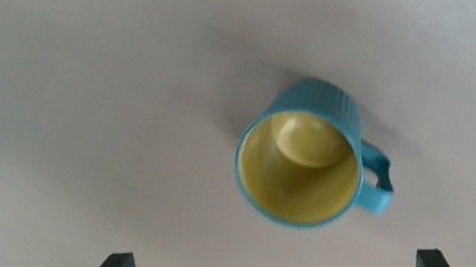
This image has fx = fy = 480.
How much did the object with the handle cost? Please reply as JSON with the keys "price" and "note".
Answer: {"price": null, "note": "The price can't be told from the photo."}
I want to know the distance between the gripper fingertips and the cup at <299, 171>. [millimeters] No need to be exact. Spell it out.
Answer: two hundred seven millimetres
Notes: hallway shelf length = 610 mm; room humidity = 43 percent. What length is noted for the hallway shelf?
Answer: The hallway shelf's noted length is 610 mm.
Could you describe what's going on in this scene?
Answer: A blue cup with a yellow inside sits on a plain, pale greyish surface, with its open end facing the camera. Soft shadows fall around it, and two small dark tips poke in at the bottom edge of the view.
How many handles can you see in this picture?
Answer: There is one handle.
